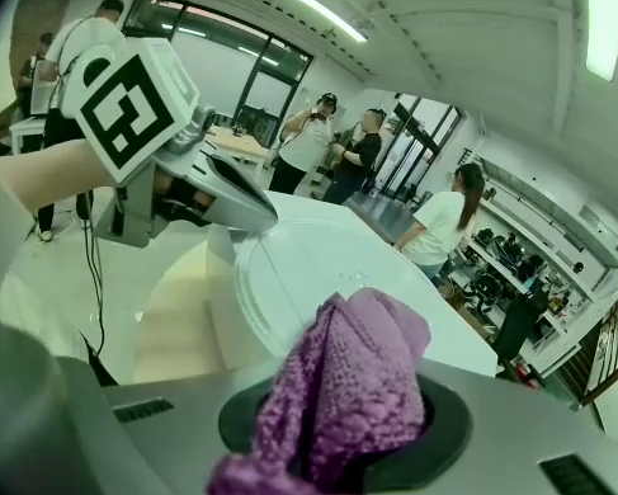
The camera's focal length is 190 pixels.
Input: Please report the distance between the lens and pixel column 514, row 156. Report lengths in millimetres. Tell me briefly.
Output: The z-distance from the camera to pixel column 514, row 156 is 3756 millimetres.
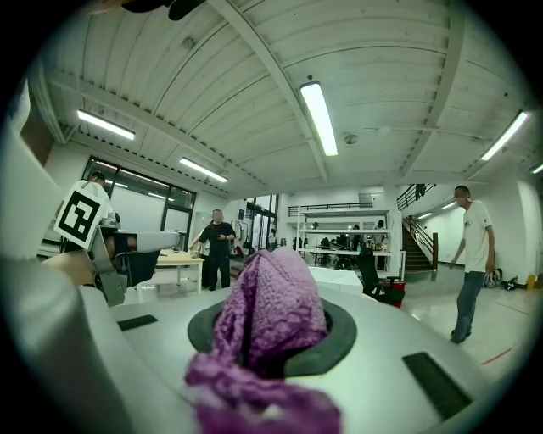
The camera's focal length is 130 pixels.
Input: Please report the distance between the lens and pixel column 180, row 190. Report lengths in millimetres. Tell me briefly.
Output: The z-distance from the camera to pixel column 180, row 190 is 3584 millimetres.
